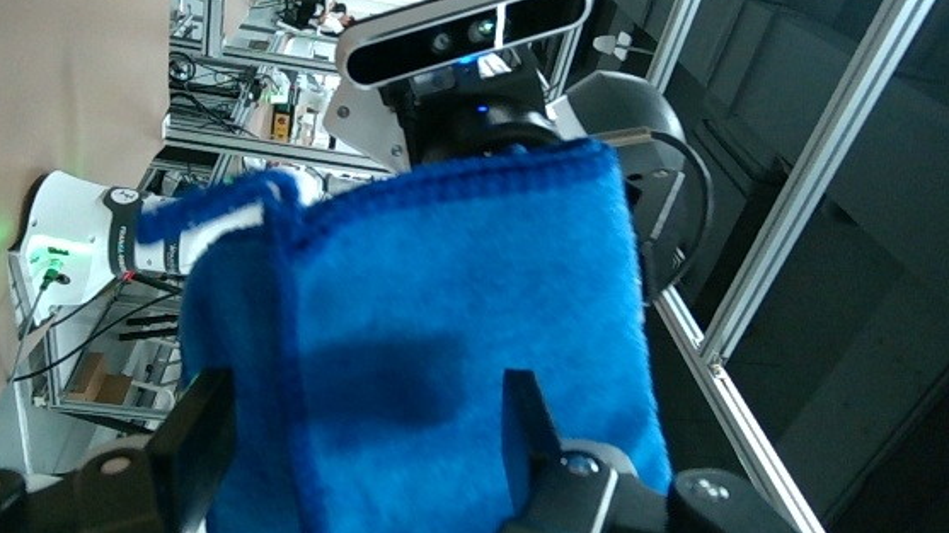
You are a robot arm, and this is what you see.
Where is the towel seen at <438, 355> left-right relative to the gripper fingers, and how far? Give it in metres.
Maybe 0.018 metres to the right.
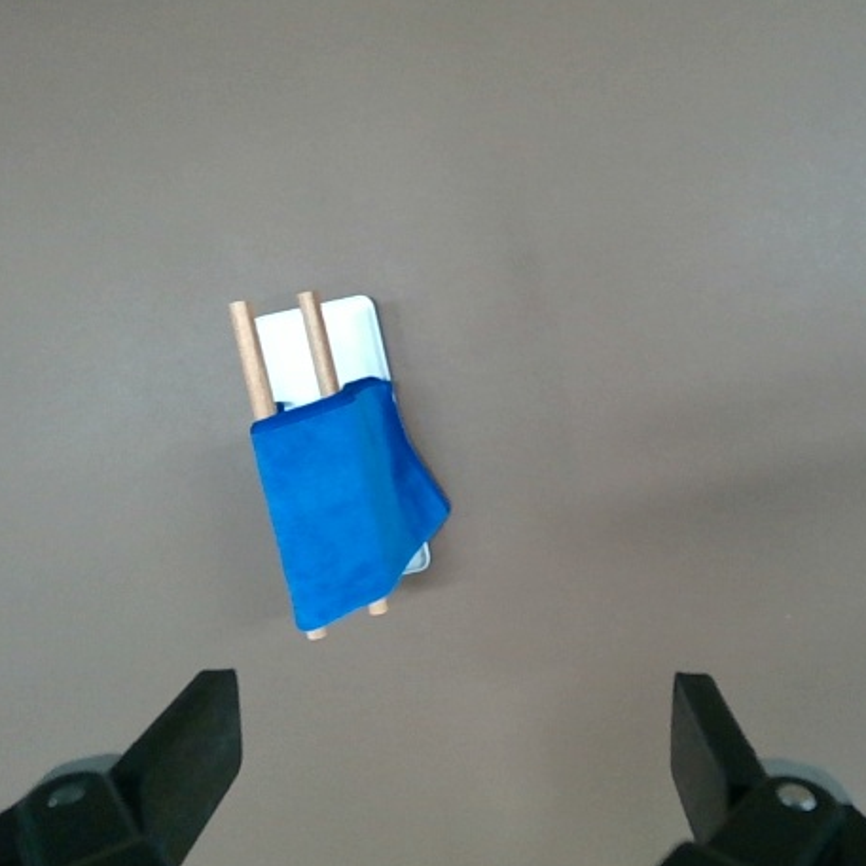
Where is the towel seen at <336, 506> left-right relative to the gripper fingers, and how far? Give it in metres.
Maybe 0.108 metres to the left.
